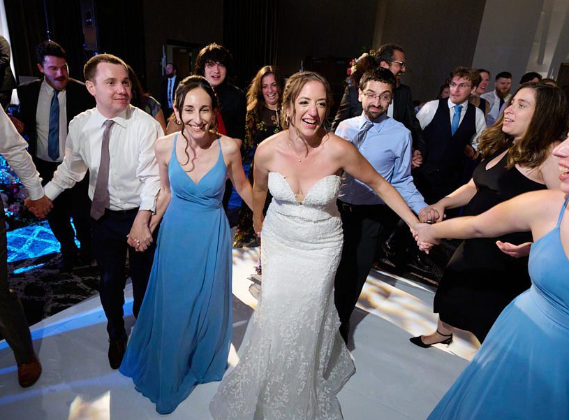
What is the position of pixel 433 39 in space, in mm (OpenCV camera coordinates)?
(4224, -4834, 11669)

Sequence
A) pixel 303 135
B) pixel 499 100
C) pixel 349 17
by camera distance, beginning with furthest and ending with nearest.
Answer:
pixel 349 17, pixel 499 100, pixel 303 135

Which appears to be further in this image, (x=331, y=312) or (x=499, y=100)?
(x=499, y=100)

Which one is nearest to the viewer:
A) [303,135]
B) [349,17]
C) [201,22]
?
[303,135]

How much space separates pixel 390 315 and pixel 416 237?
1.46 m

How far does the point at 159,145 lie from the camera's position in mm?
2262

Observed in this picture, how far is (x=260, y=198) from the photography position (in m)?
2.49

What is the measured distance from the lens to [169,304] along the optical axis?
2205 millimetres

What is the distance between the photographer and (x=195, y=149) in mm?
2214

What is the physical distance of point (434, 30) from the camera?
38.0ft

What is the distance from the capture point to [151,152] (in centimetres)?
237

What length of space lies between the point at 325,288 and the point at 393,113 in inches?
95.6

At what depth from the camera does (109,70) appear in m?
2.29

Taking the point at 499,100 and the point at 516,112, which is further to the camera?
the point at 499,100

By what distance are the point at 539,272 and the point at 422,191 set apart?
11.3 ft

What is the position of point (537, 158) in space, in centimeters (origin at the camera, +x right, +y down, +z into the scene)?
(137, -27, 219)

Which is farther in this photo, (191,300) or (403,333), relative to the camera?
(403,333)

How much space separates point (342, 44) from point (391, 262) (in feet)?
33.3

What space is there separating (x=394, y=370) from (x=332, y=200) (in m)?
1.41

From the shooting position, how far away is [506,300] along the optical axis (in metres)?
2.29

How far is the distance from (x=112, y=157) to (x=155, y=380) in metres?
1.36

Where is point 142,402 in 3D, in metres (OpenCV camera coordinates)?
(-0.86, 1.15, 2.29)

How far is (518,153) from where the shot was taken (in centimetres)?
221
